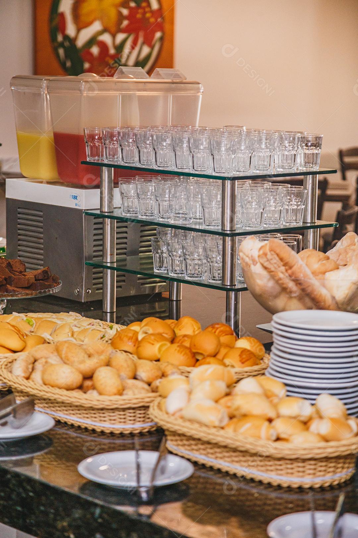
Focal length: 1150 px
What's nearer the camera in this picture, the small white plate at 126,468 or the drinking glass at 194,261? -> small white plate
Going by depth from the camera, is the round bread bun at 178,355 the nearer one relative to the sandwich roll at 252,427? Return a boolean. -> False
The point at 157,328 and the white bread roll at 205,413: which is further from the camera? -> point at 157,328
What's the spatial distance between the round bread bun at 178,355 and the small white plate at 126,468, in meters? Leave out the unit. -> 0.36
